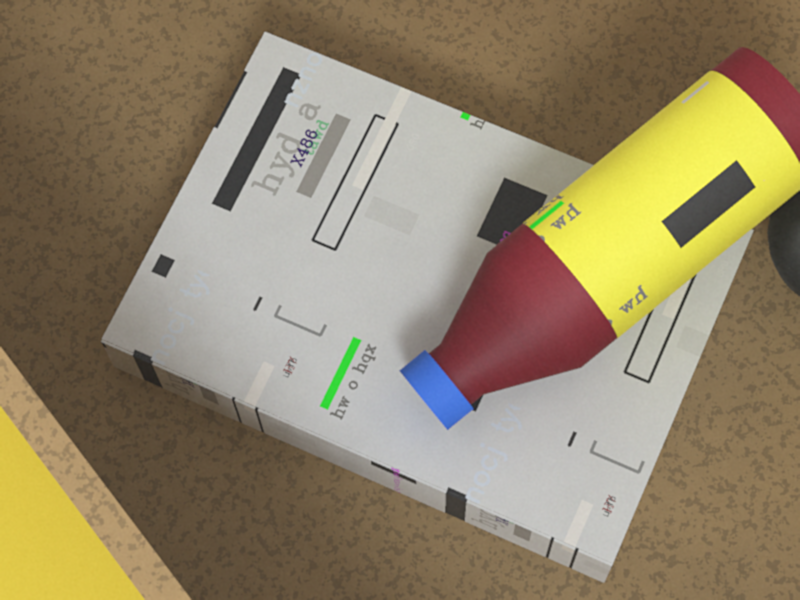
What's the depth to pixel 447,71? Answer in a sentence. In camera coordinates, pixel 447,71 has a depth of 84.5 centimetres.
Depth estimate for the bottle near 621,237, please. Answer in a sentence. Measured from the camera, the bottle near 621,237 is 71.2 centimetres away.
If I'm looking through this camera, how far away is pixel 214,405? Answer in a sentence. Pixel 214,405 is at a depth of 78.5 centimetres.
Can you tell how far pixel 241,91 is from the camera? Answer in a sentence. The scene depth at pixel 241,91 is 80.5 centimetres.
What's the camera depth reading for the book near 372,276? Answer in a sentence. The camera sees the book near 372,276 at a depth of 77.6 centimetres.
